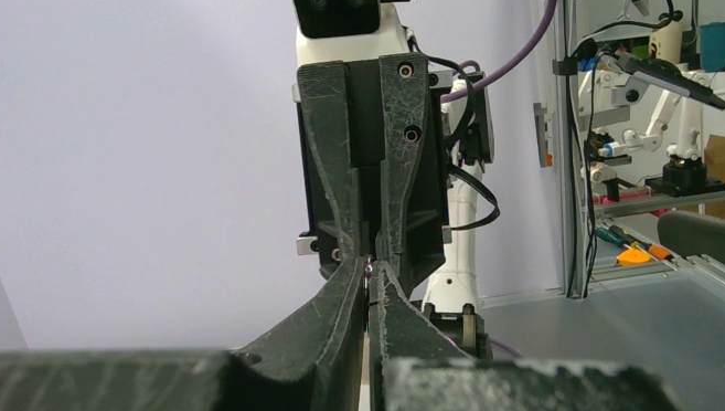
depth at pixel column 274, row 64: 31.3 in
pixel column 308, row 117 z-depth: 8.6 in
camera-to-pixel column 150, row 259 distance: 35.0 in
